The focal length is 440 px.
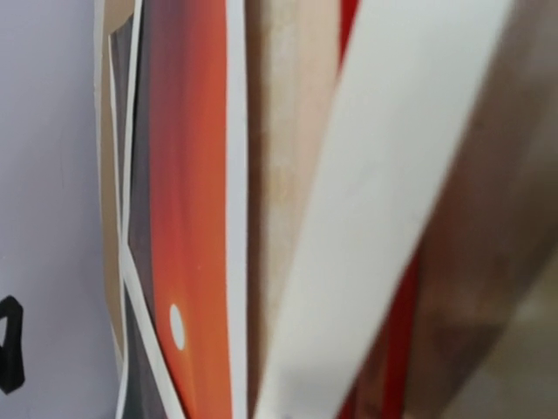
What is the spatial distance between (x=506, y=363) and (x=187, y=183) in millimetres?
161

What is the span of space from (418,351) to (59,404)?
0.670m

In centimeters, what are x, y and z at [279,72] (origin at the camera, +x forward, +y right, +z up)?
(13.4, 0.1, 4.2)

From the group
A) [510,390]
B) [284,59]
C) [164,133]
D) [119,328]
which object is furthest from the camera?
[119,328]

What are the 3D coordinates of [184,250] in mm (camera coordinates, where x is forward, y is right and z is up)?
(220, -45, -20)

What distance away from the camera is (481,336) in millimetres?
78

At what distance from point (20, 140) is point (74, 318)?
26.2cm

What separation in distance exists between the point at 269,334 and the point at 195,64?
0.384ft

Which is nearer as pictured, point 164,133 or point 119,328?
point 164,133

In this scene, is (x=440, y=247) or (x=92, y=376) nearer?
(x=440, y=247)

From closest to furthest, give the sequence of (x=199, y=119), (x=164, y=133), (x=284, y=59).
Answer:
(x=284, y=59), (x=199, y=119), (x=164, y=133)

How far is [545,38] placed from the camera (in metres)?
0.062

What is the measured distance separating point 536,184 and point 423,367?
0.047 meters

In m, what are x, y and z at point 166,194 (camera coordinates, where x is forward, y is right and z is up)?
(0.245, -0.061, 0.009)

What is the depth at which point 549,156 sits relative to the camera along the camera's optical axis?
64 millimetres

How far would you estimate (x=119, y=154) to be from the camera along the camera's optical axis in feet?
1.242

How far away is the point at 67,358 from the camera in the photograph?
602mm

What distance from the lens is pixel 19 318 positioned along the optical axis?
29.9cm

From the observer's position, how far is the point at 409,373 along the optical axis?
0.312 ft

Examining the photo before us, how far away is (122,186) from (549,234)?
1.184ft

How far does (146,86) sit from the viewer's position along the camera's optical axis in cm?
27.6

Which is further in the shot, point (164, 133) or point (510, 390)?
point (164, 133)

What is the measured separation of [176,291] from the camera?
0.242m
